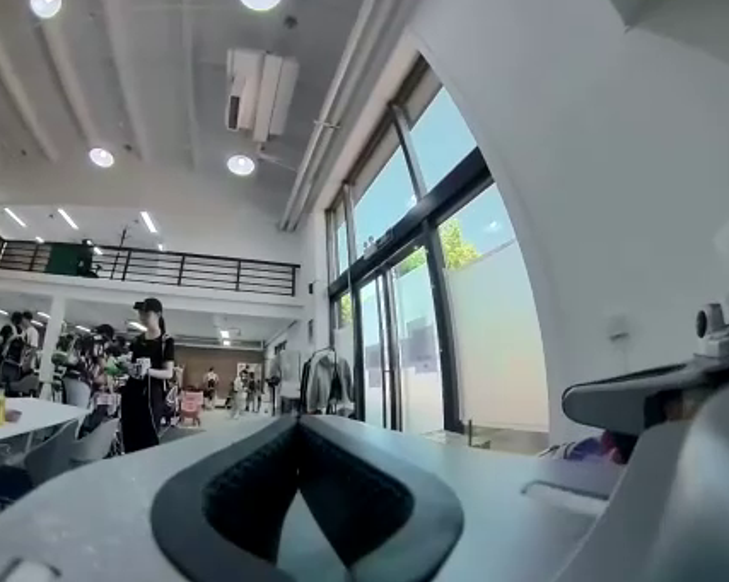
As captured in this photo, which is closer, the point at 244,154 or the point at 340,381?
the point at 340,381

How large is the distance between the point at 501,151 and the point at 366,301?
8.278 ft

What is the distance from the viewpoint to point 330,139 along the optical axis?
12.373ft

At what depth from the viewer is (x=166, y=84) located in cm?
264.3

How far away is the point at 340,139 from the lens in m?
3.646

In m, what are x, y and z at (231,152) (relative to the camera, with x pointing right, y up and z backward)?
(-2.505, 2.810, -4.277)

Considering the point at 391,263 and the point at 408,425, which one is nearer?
the point at 408,425

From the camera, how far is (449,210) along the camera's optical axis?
2.269 metres

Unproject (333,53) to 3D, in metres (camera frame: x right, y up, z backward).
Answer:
(-0.222, 3.312, -2.867)

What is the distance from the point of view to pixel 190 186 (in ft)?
14.408

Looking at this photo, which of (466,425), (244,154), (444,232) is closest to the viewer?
(466,425)

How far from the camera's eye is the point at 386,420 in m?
2.783

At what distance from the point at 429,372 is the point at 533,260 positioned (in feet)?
4.692

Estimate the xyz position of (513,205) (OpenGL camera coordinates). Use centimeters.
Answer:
(85.4, 46.9, -140.7)

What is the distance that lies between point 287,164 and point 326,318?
3.114 m

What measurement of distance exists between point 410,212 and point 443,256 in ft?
1.942

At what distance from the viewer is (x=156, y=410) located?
141.4 centimetres

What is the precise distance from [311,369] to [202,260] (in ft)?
10.675

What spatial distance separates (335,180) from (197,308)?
355.8 cm

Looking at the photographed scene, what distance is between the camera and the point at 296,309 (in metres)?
5.224

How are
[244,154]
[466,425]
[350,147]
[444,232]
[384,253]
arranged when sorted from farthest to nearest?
[244,154], [350,147], [384,253], [444,232], [466,425]

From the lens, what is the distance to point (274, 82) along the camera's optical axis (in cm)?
297.3

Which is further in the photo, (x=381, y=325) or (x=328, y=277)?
(x=328, y=277)
